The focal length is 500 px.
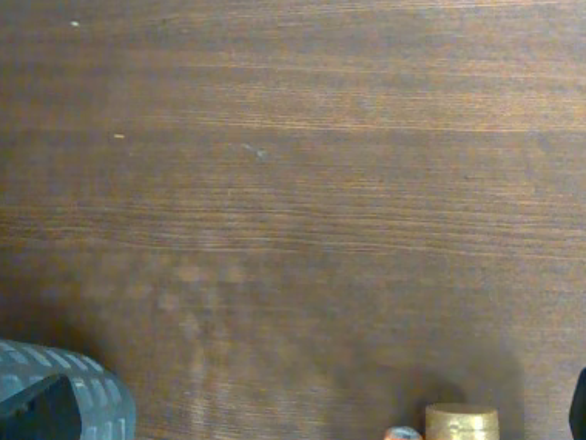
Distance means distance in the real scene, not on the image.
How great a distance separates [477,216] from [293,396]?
0.645 feet

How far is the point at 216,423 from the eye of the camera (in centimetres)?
37.5

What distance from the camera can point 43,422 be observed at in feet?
0.285

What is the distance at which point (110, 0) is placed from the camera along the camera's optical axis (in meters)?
0.487

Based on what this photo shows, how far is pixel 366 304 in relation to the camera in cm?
38.1

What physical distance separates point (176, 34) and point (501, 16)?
291mm

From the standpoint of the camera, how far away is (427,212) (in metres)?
0.391

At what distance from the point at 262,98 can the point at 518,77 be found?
0.218 metres

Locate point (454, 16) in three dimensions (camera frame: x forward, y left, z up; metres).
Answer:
(0.431, -0.142, 0.179)

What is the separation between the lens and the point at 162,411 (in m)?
0.384

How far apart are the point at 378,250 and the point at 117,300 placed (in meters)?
0.212

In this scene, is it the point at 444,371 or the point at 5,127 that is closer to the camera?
the point at 444,371

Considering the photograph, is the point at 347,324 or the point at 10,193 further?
the point at 10,193

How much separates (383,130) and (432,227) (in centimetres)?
9.1

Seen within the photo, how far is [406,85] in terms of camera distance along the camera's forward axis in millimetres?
421

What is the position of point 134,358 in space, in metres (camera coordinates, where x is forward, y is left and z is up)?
(0.397, 0.122, -0.108)

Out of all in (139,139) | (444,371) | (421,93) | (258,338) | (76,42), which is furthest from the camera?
(76,42)

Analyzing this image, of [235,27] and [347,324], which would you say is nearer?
[347,324]

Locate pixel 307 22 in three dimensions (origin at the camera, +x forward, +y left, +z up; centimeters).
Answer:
(45.0, -1.4, 17.7)

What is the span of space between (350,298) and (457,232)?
98 mm

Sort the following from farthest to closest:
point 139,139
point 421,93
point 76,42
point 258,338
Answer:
point 76,42, point 139,139, point 421,93, point 258,338

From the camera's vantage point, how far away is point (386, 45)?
1.420 ft

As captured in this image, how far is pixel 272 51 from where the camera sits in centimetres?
44.8
